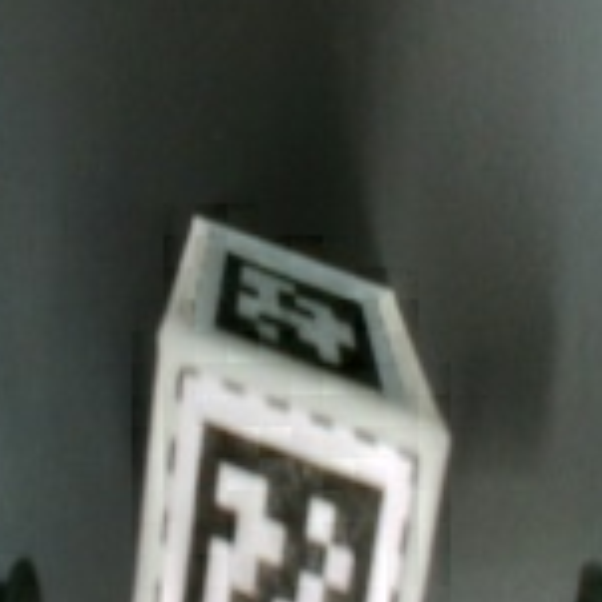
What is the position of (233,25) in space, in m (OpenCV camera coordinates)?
(-0.009, -0.022, 0.087)

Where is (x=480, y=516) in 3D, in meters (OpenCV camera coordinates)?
(0.028, 0.019, 0.101)

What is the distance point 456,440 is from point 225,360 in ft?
0.16

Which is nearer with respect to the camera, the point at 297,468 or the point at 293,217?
the point at 297,468

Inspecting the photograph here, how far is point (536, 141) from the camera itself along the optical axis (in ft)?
0.30

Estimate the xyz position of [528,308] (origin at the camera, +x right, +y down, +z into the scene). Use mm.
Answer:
(34, 1, 96)

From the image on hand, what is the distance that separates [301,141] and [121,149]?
26 millimetres

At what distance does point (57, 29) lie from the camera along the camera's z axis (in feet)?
0.28

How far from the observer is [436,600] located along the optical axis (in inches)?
4.05

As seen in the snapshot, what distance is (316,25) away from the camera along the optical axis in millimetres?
88

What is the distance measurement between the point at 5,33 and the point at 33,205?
0.045 feet

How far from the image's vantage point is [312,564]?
68 mm

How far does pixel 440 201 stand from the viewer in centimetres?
9.3

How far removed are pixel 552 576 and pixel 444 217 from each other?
38 millimetres

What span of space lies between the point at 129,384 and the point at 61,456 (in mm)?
13

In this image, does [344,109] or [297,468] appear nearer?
[297,468]

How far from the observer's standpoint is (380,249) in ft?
0.31

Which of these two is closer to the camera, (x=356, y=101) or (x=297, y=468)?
(x=297, y=468)

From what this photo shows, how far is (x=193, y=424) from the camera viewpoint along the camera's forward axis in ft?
0.21

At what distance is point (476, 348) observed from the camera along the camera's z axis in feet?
0.32
